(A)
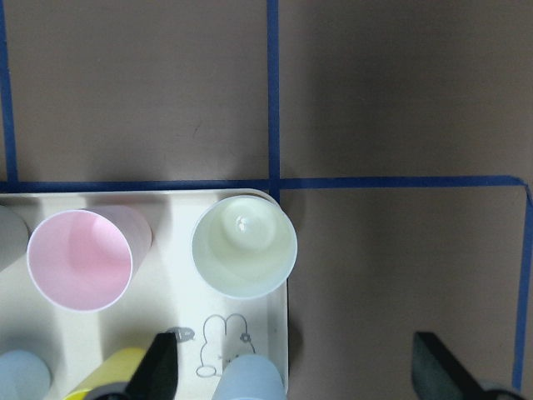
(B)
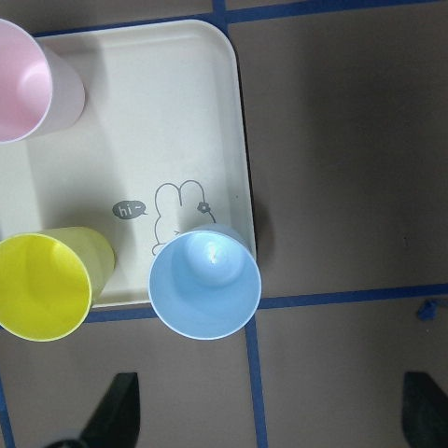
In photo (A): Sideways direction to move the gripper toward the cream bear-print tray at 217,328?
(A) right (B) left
(B)
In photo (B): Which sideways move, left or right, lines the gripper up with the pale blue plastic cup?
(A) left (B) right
(A)
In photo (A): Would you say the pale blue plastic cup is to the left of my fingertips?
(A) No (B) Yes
(B)
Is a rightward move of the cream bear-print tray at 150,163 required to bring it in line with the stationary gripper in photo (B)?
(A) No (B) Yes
(B)
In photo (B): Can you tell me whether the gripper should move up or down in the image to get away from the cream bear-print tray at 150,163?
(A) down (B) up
(A)
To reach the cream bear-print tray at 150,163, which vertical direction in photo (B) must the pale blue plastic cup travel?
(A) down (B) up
(B)
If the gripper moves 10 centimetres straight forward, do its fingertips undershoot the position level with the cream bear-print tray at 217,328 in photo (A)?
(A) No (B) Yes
(B)
